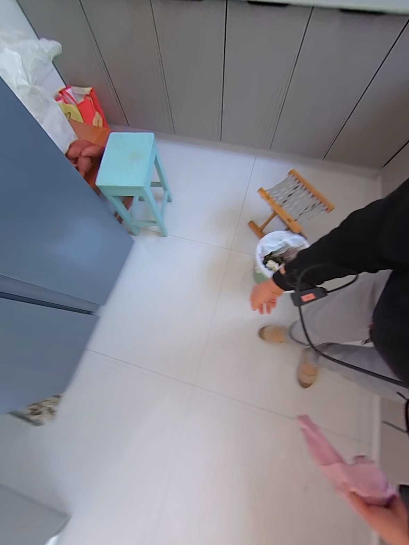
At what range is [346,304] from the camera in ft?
1.749

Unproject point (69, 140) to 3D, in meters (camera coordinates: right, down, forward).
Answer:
(-0.722, -0.707, 1.040)

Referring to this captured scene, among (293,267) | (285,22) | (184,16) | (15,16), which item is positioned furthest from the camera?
(15,16)

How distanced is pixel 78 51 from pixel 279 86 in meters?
1.308

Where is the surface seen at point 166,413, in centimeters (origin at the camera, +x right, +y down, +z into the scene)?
(-29.7, 109.2, 150.8)

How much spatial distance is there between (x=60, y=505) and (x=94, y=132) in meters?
2.085

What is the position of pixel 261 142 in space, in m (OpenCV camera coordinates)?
(0.434, -0.979, 1.470)

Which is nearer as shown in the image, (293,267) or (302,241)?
(293,267)

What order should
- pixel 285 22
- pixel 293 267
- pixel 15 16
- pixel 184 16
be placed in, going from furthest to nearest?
1. pixel 15 16
2. pixel 184 16
3. pixel 285 22
4. pixel 293 267

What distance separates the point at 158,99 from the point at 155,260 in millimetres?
1182

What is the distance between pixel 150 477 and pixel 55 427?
68.2 cm

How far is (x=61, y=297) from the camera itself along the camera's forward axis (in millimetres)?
955

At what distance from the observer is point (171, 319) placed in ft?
4.546

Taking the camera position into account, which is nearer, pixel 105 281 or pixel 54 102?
pixel 54 102

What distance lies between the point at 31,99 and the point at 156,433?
2062 millimetres

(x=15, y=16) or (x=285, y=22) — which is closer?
(x=285, y=22)

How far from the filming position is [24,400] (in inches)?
42.32

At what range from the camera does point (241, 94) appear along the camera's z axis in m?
1.249

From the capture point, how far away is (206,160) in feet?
5.272

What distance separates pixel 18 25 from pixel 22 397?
86.89 inches

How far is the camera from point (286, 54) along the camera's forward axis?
3.279 ft

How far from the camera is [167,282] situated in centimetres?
145.0

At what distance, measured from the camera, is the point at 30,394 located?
43.67 inches
